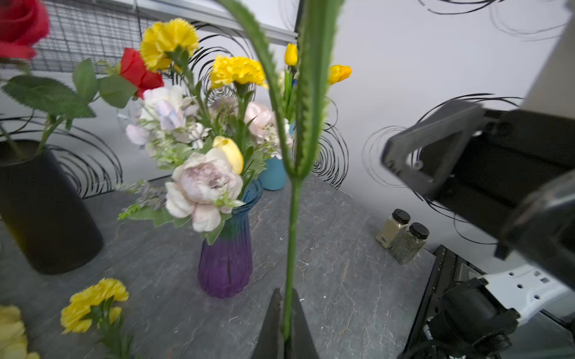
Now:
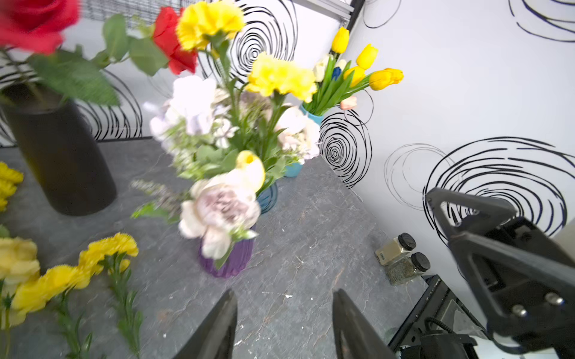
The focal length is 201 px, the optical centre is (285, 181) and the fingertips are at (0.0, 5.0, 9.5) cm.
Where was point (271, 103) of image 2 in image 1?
[236, 100]
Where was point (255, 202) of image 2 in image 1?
[236, 175]
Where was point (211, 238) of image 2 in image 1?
[201, 218]
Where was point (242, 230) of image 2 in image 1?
[228, 198]
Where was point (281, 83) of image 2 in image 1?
[239, 70]
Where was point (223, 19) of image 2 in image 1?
[179, 35]
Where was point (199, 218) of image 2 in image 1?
[183, 193]
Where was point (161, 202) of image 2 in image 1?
[146, 197]
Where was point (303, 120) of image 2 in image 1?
[271, 114]
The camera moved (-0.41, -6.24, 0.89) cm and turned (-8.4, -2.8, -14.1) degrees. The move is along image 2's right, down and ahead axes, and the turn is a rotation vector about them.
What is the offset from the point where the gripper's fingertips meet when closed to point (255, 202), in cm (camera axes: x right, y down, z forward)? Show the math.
In image 1: (236, 175)
Lens distortion: small
With the camera's turn undone = (236, 175) rotated by (8.4, 2.8, 14.1) degrees = (252, 135)
Disparity in y = 135 - 202 = -67 px
Pixels from centre = 135 - 181 = -46 px
Depth = (focal length · move down - pixels from centre · move ahead) / disparity = (201 · (-6.24) - (-46) · 0.89) / (-67) = (-1254.24 - (-40.94)) / (-67) = -1213.3 / (-67) = 18.1 cm
Right of the camera ≈ -2.7 cm
Down from the camera ≈ 1.7 cm
From the fingertips = (right, down, depth) - fingertips = (-2.7, 1.7, 18.1) - (0.0, 5.0, 9.5) = (-2.7, -3.3, 8.6) cm
Between the fingers? no
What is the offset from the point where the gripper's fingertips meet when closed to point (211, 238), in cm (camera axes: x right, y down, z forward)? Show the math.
In image 1: (201, 218)
Lens distortion: small
With the camera's turn undone = (201, 218) rotated by (8.4, 2.8, 14.1) degrees = (210, 168)
Disparity in y = 168 - 238 = -70 px
Pixels from centre = 168 - 181 = -13 px
Depth = (focal length · move down - pixels from centre · move ahead) / disparity = (201 · (-6.24) - (-13) · 0.89) / (-70) = (-1254.24 - (-11.57)) / (-70) = -1242.67 / (-70) = 17.8 cm
Right of the camera ≈ -6.5 cm
Down from the camera ≈ 4.7 cm
From the fingertips = (right, down, depth) - fingertips = (-6.5, 4.7, 17.8) - (0.0, 5.0, 9.5) = (-6.5, -0.3, 8.3) cm
Between the fingers? no
